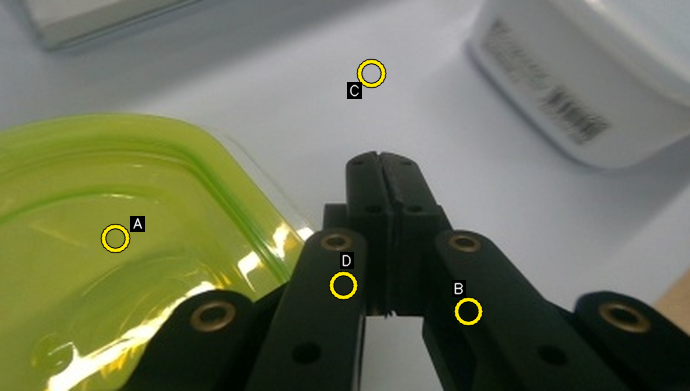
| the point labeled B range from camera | 0.061 metres |
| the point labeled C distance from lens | 0.189 metres |
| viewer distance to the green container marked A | 0.130 metres |
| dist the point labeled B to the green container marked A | 0.120 metres |
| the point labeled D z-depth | 0.066 metres |
